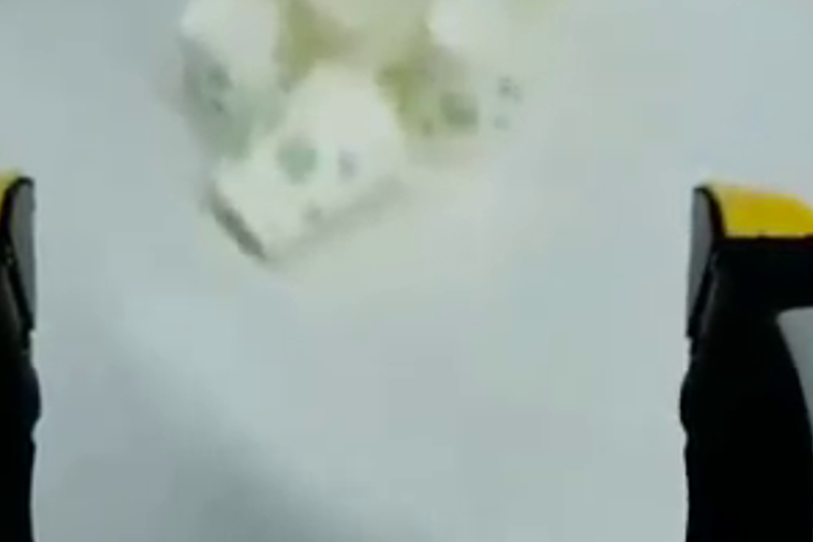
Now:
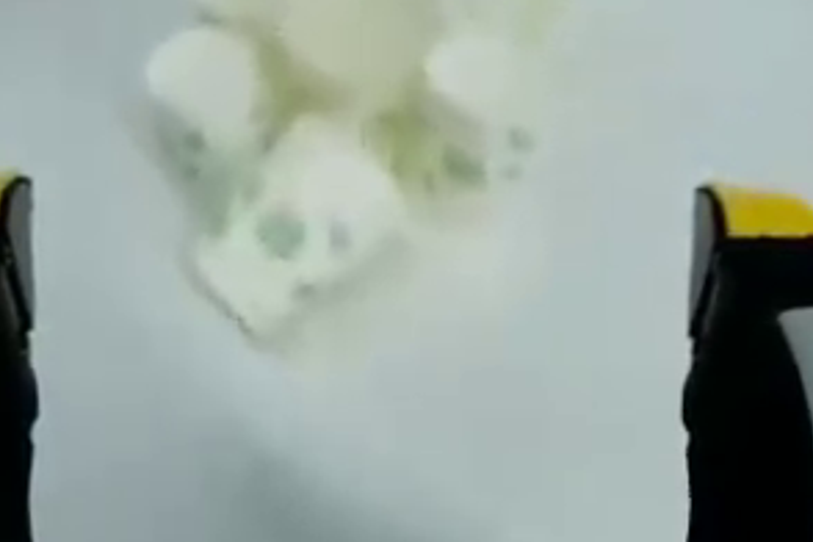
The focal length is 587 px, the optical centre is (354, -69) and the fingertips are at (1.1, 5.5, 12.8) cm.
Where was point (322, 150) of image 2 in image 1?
[336, 90]
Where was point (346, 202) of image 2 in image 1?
[355, 137]
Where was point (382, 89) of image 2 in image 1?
[390, 46]
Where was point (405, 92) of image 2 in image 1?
[409, 48]
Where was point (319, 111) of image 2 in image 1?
[334, 59]
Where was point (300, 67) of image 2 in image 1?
[320, 18]
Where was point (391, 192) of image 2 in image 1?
[395, 128]
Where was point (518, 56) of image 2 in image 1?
[515, 28]
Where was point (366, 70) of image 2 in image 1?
[377, 26]
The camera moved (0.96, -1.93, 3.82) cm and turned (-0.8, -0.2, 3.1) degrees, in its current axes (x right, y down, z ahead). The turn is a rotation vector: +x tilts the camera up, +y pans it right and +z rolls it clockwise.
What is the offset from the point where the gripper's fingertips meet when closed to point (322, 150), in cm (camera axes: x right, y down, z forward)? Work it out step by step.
Same point in image 1: (336, 90)
Lens distortion: too large to triangulate
Depth by eye ≈ 22.6 cm
Right of the camera ≈ -1.3 cm
Down from the camera ≈ 8.9 cm
From the fingertips = (right, down, depth) − fingertips = (-1.3, 8.9, 22.6) − (1.1, 5.5, 12.8) = (-2.4, 3.4, 9.8) cm
If I closed now, would that point be between the fingertips? no
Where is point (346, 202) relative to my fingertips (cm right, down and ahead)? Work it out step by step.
Same point in image 1: (355, 137)
Lens distortion: too large to triangulate
Depth by eye ≈ 21.3 cm
Right of the camera ≈ -0.3 cm
Down from the camera ≈ 10.7 cm
From the fingertips = (right, down, depth) − fingertips = (-0.3, 10.7, 21.3) − (1.1, 5.5, 12.8) = (-1.4, 5.2, 8.5) cm
If I closed now, would that point be between the fingertips? no
